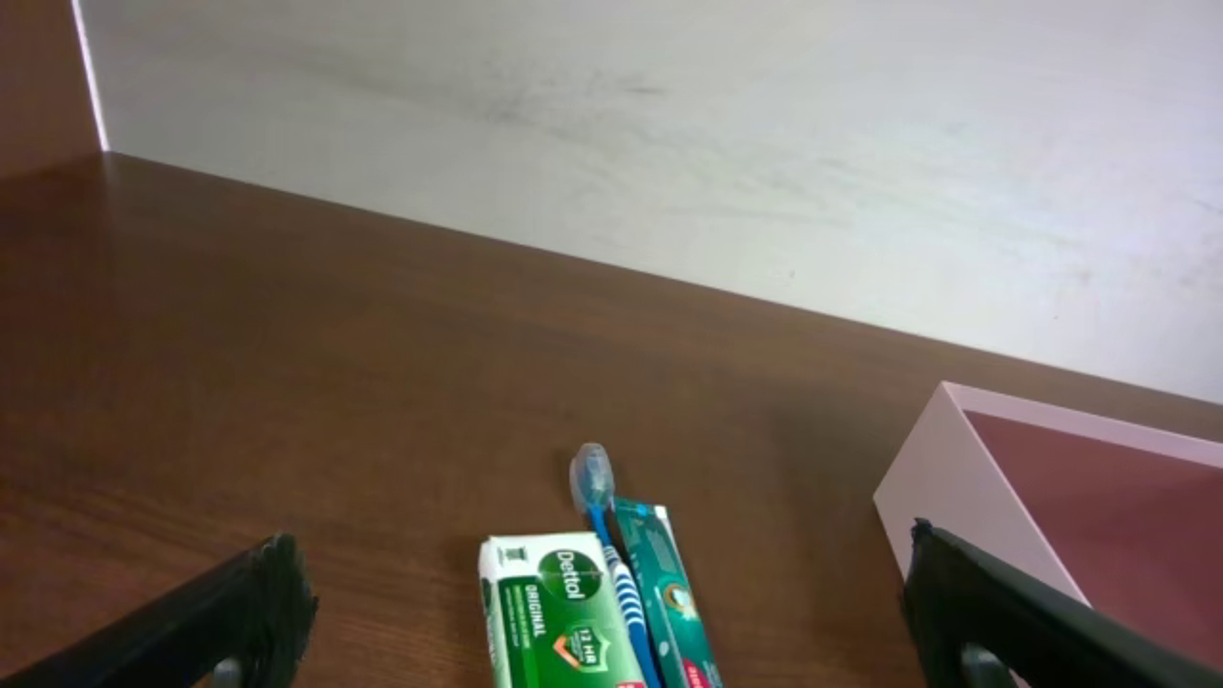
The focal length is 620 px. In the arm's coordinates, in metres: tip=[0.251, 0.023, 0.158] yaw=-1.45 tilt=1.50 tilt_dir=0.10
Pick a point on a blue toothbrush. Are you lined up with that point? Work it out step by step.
Blue toothbrush: at (593, 480)
Going straight down, the gripper lands: below the image
Offset right in the image ≈ 0.022 m
Offset up in the image ≈ 0.183 m
Image right, in the arm's axes = (cos(yaw), sin(yaw)) = (cos(-1.45), sin(-1.45)) = (0.121, -0.993)
Image up, in the arm's axes = (-sin(yaw), cos(yaw)) = (0.993, 0.121)
Move = offset right × image right + offset up × image up = 0.022 × (0.121, -0.993) + 0.183 × (0.993, 0.121) = (0.184, 0.000) m
Goal = tip + move = (0.251, 0.023) + (0.184, 0.000) = (0.435, 0.023) m
Distance to move = √(0.184² + 0.000²) = 0.184 m
Lined up (within 0.02 m)? 0.184 ≥ 0.02, so no
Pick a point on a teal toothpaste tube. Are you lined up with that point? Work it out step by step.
Teal toothpaste tube: at (677, 629)
Going straight down, the gripper lands: below the image
Offset right in the image ≈ 0.061 m
Offset up in the image ≈ 0.100 m
Image right, in the arm's axes = (cos(yaw), sin(yaw)) = (cos(-1.45), sin(-1.45)) = (0.121, -0.993)
Image up, in the arm's axes = (-sin(yaw), cos(yaw)) = (0.993, 0.121)
Move = offset right × image right + offset up × image up = 0.061 × (0.121, -0.993) + 0.100 × (0.993, 0.121) = (0.107, -0.048) m
Goal = tip + move = (0.251, 0.023) + (0.107, -0.048) = (0.358, -0.025) m
Distance to move = √(0.107² + (-0.048)²) = 0.117 m
Lined up (within 0.02 m)? 0.117 ≥ 0.02, so no
